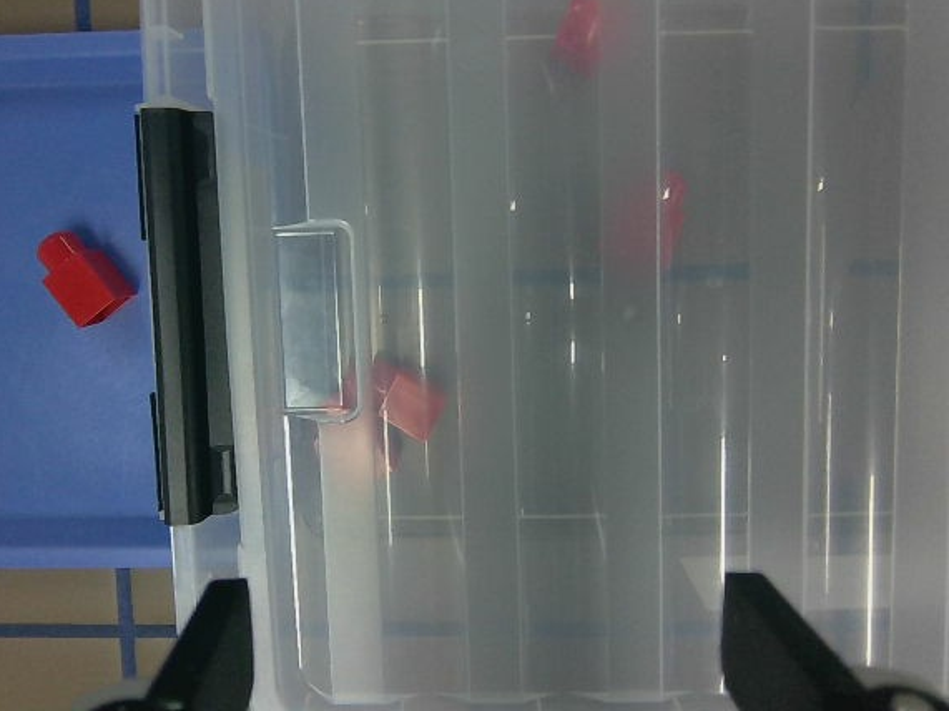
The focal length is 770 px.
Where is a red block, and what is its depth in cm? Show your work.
Pixel: (90, 288)
Opposite edges: (48, 238), (110, 313)
Apparent span = √((110 - 48)² + (313 - 238)²) = 97 px
Physical span ≈ 5.7 cm
Distance from the camera = focal length × physical span / apparent span = 770 × 5.7 / 97 = 45.2 cm
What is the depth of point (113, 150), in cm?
47.1
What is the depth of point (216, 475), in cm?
32.1
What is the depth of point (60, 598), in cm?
51.2
